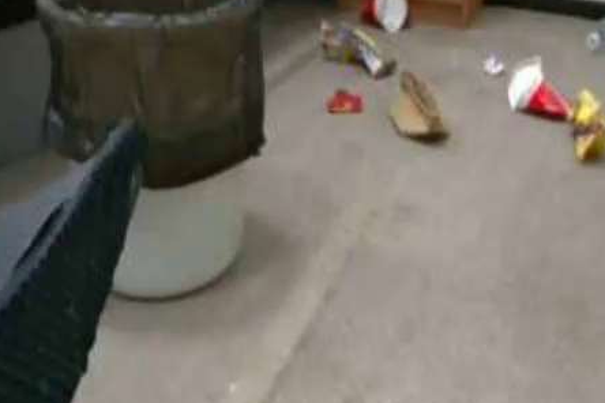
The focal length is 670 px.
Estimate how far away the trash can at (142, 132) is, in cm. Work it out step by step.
Actual span: about 23.3 cm
Edges: (47, 136), (262, 129)
Span in the image = sqrt((262 - 47)^2 + (136 - 129)^2) = 215 px
Depth = focal length * actual span / span in the image = 670 * 23.3 / 215 = 72.6 cm
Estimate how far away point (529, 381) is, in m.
0.70
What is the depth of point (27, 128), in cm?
106.2
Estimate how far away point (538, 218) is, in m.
0.99
